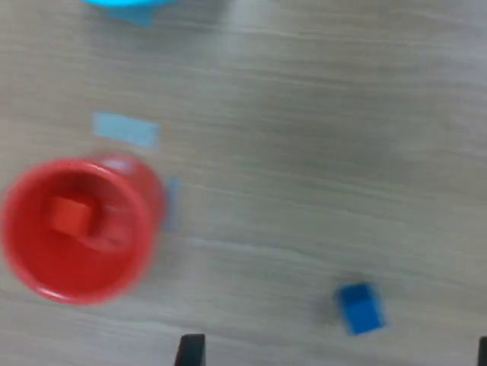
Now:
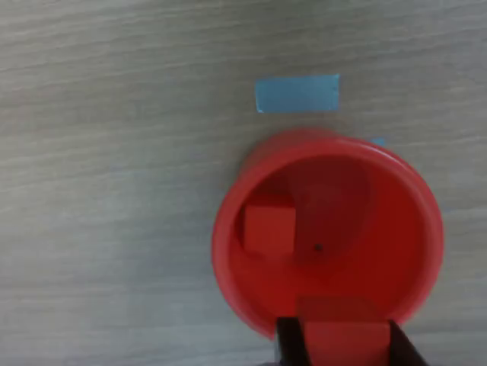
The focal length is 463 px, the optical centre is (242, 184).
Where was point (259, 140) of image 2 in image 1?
[93, 154]
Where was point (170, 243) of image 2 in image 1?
hidden
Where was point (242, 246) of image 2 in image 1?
[50, 225]
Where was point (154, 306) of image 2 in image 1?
out of view
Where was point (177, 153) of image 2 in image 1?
[31, 147]
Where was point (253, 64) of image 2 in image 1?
[98, 99]
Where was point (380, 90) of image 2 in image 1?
[185, 143]
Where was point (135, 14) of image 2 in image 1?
[21, 43]
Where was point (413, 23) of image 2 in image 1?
[213, 103]
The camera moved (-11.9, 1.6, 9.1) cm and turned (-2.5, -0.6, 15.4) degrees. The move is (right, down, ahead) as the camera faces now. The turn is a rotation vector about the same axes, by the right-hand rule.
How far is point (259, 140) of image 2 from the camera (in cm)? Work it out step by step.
Match in image 1: (93, 154)
Lens distortion: small
Corrected for the turn = (93, 154) rotated by (2.5, 0.6, -15.4) degrees = (93, 174)
Shift in x = 93 − 259 = -166 px
Pixels from centre = 93 − 242 = -149 px
Depth = (focal length × move right − pixels from centre × move ahead) ÷ shift = (463 × (-11.9) − (-149) × 9.1) ÷ (-166) = (-5509.7 − (-1355.9)) ÷ (-166) = -4153.8 ÷ (-166) = 25.0 cm
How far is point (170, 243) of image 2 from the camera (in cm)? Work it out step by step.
Match in image 1: hidden, so can't triangulate
Estimated depth ≈ 27.1 cm
